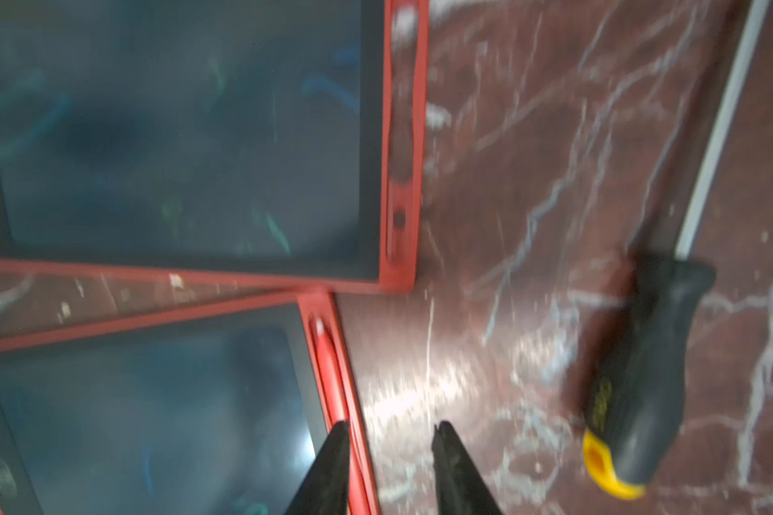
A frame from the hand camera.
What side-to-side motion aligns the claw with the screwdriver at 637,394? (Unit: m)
Right by 0.088 metres
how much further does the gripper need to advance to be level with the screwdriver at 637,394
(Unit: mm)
17 millimetres
